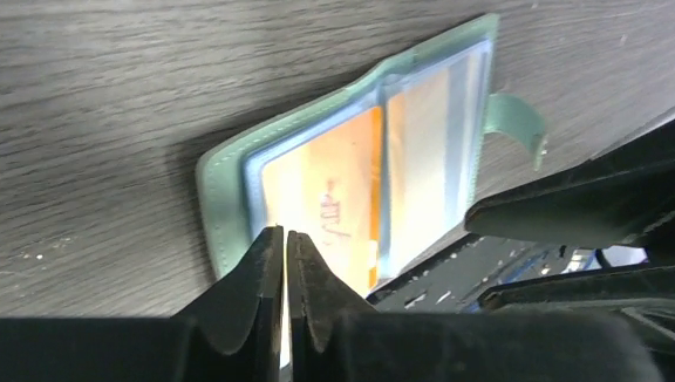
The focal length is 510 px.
[request] Report the depth value at the point at (x=669, y=21). Reply in plain English.
[reply] The scene depth at the point at (x=669, y=21) is 443mm.
[request] Tell me how far into the scene the point at (x=249, y=254) sits, measured from the camera. Reply in plain English.
[reply] Along the camera's viewing axis, the point at (x=249, y=254) is 117mm out.
[request] How far is the point at (x=280, y=103) from me, looking through this camera? Reply in plain English.
[reply] The point at (x=280, y=103) is at a depth of 156mm.
[request] Which is the more faraway one, the point at (x=66, y=186) or the point at (x=636, y=86)? Reply in plain English.
[reply] Between the point at (x=66, y=186) and the point at (x=636, y=86), the more distant from the lens is the point at (x=636, y=86).
